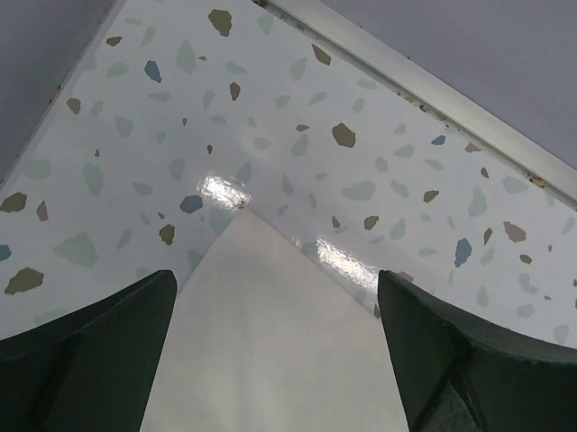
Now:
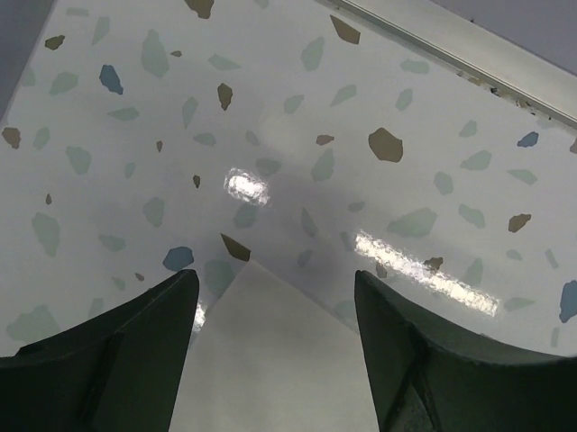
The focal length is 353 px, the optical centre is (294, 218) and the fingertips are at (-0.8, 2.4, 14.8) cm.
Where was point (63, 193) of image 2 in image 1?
[109, 150]
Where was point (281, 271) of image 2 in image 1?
[265, 218]
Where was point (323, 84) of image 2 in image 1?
[303, 89]
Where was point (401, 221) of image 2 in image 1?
[351, 189]
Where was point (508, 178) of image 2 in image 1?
[424, 165]
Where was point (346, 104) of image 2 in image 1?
[319, 105]
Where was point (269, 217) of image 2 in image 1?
[259, 178]
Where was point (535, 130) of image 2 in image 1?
[443, 134]
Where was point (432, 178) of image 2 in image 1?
[374, 160]
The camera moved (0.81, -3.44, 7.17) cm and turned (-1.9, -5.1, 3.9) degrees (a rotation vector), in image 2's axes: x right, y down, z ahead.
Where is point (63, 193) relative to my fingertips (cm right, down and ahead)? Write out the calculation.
Match in image 1: (109, 150)
Lens distortion: small
Without the rotation = (109, 150) rotated by (1.9, 5.1, -3.9) degrees = (142, 152)
Parallax in x = 142 - 63 = 79 px
Pixels from centre = 142 - 294 = -152 px
Depth = (focal length * move right - pixels from centre * move ahead) / parallax = (353 * 0.81 - (-152) * 7.17) / 79 = (285.93 - (-1089.84)) / 79 = 1375.77 / 79 = 17.4 cm
Right of the camera ≈ -11.5 cm
Down from the camera ≈ -1.3 cm
Offset = (right, down, depth) - fingertips = (-11.5, -1.3, 17.4) - (-0.8, 2.4, 14.8) = (-10.7, -3.7, 2.6) cm
If I closed now, would that point be between the fingertips? no
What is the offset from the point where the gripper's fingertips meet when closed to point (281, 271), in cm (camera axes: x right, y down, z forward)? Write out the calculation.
Match in image 1: (265, 218)
Lens distortion: small
Without the rotation = (265, 218) rotated by (1.9, 5.1, -3.9) degrees = (296, 207)
Parallax in y = 207 - 271 = -64 px
Pixels from centre = 207 - 218 = -11 px
Depth = (focal length * move down - pixels from centre * move ahead) / parallax = (353 * (-3.44) - (-11) * 7.17) / (-64) = (-1214.32 - (-78.87)) / (-64) = -1135.45 / (-64) = 17.7 cm
Right of the camera = (x - centre x) * depth / focal length = (281 - 294) * 17.7 / 353 = -0.7 cm
Down from the camera = (y - centre y) * depth / focal length = (271 - 218) * 17.7 / 353 = 2.7 cm
Offset = (right, down, depth) - fingertips = (-0.7, 2.7, 17.7) - (-0.8, 2.4, 14.8) = (0.1, 0.3, 2.9) cm
If I closed now, would that point be between the fingertips? no
